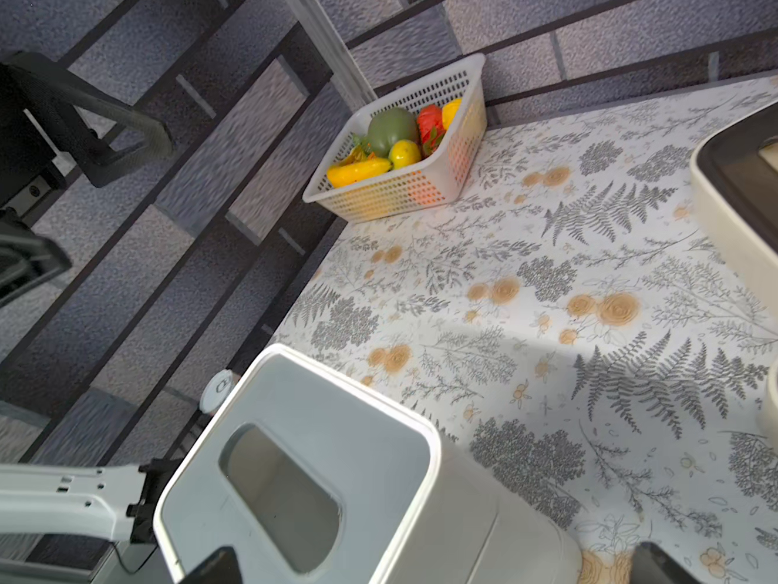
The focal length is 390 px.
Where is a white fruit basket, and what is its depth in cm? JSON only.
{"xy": [427, 183], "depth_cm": 62.4}
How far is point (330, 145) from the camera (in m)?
0.867
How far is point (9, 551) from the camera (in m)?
0.635
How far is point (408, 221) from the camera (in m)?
0.708
